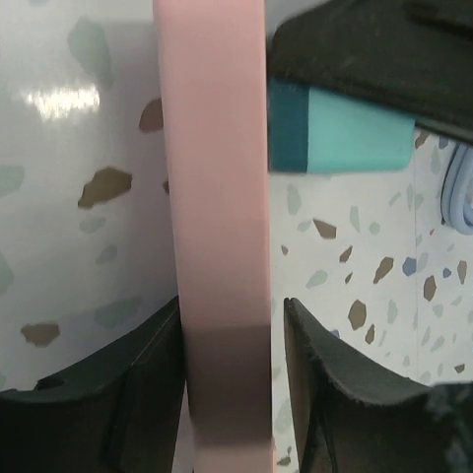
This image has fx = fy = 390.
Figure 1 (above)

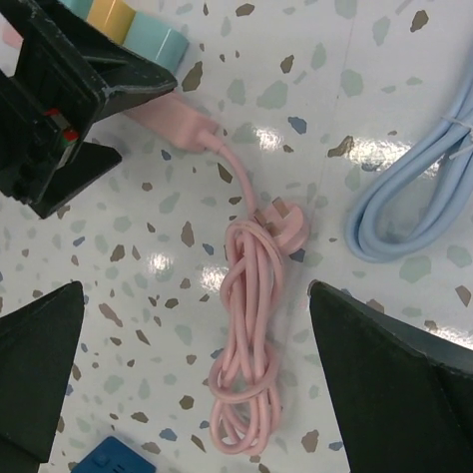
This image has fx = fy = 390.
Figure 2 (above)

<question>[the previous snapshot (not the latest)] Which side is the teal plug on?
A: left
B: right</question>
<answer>B: right</answer>
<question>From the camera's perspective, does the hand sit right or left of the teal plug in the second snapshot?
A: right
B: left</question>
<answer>A: right</answer>
